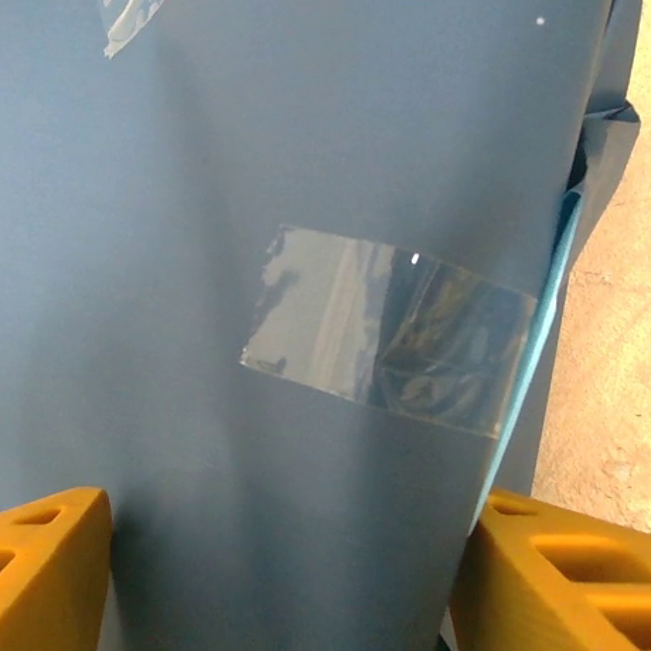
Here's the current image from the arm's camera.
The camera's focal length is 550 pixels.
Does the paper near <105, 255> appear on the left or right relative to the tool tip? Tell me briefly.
Going by the photo, left.

